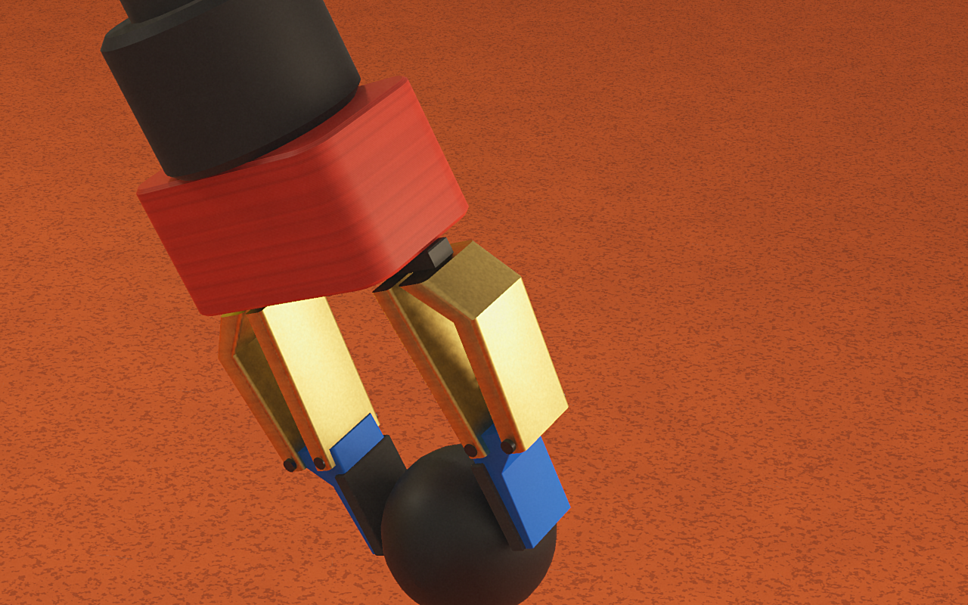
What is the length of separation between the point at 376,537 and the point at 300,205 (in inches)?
5.34

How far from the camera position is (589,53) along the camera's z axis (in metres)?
2.701

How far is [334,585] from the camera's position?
1173mm

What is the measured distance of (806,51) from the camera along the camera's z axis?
2.747m

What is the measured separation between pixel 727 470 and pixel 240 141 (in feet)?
2.799

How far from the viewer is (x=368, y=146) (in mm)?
550

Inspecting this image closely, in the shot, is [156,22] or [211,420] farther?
[211,420]

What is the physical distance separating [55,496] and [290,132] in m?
0.789

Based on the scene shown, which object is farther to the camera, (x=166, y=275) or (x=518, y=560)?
(x=166, y=275)

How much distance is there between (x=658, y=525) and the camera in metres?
1.263

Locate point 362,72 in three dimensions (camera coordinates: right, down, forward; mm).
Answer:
(-160, -304, 2551)

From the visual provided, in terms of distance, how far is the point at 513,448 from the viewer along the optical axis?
568 mm

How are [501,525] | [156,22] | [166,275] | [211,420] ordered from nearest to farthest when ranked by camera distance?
[156,22] < [501,525] < [211,420] < [166,275]

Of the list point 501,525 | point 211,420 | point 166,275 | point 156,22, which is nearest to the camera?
point 156,22

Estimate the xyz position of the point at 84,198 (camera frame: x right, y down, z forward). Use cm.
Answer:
(-40.4, -10.5, 195.6)

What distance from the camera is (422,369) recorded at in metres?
0.574

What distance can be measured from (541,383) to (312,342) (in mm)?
86

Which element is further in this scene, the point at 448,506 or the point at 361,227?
the point at 448,506

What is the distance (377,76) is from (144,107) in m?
1.986

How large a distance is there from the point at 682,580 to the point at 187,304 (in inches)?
24.50

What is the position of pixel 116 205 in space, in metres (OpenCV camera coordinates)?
(-0.367, -0.097, 1.936)

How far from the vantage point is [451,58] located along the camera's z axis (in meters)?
2.646

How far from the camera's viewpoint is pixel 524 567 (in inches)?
23.78
